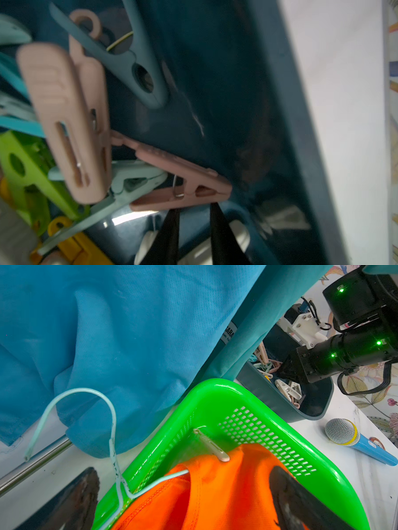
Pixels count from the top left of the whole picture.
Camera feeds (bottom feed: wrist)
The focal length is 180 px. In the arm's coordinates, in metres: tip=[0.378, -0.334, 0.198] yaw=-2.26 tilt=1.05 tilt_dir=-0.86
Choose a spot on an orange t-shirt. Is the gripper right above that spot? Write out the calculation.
Orange t-shirt: pixel (229, 496)
Spot straight below the gripper: (157, 485)
Offset right in the image ≈ 0.097 m
Offset up in the image ≈ -0.009 m
Image right, in the arm's axes = (cos(yaw), sin(yaw)) = (cos(-2.26), sin(-2.26)) = (-0.636, -0.772)
Image up, in the arm's axes = (-sin(yaw), cos(yaw)) = (0.772, -0.636)
Move = offset right * image right + offset up * image up = 0.097 * (-0.636, -0.772) + (-0.009) * (0.772, -0.636) = (-0.069, -0.069) m
New position = tip + move = (0.378, -0.334) + (-0.069, -0.069) = (0.309, -0.403) m
Distance to move = sqrt((-0.069)^2 + (-0.069)^2) = 0.098 m
Lined up (within 0.02 m)? 0.098 >= 0.02, so no
